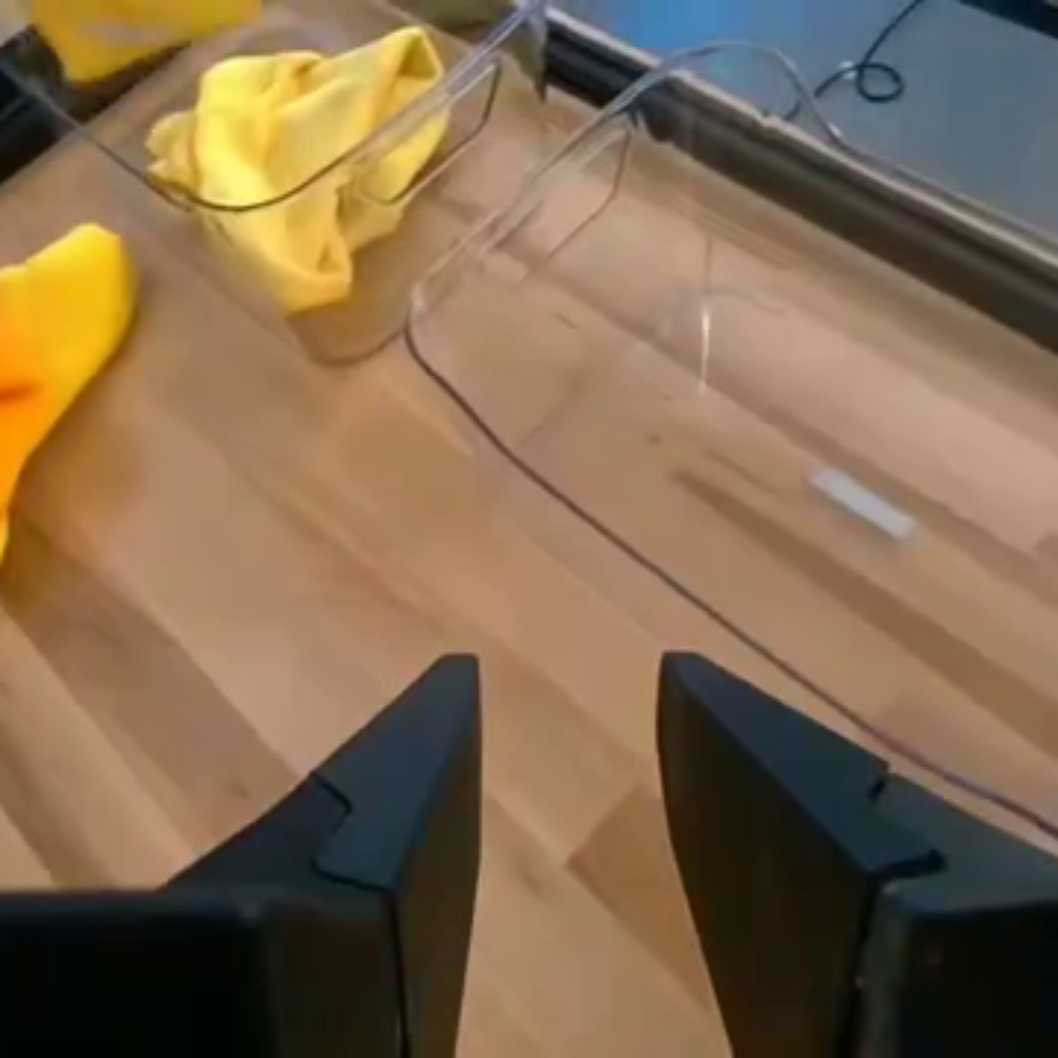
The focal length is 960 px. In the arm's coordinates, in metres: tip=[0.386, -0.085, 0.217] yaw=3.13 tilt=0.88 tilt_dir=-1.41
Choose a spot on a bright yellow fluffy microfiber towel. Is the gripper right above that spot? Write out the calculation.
Bright yellow fluffy microfiber towel: pixel (304, 154)
Where the gripper would land: (665, 931)
Error right in the picture: about -0.134 m
Error up in the picture: about 0.326 m
Picture right, in the arm's axes = (cos(yaw), sin(yaw)) = (cos(3.13), sin(3.13)) = (-1.000, 0.012)
Picture up, in the arm's axes = (-sin(yaw), cos(yaw)) = (-0.012, -1.000)
Move = error right * picture right + error up * picture up = -0.134 * (-1.000, 0.012) + 0.326 * (-0.012, -1.000) = (0.130, -0.328) m
New position = tip + move = (0.386, -0.085) + (0.130, -0.328) = (0.516, -0.413) m
Length of the move = sqrt(0.130^2 + (-0.328)^2) = 0.353 m
Lined up (within 0.02 m)? 0.353 >= 0.02, so no
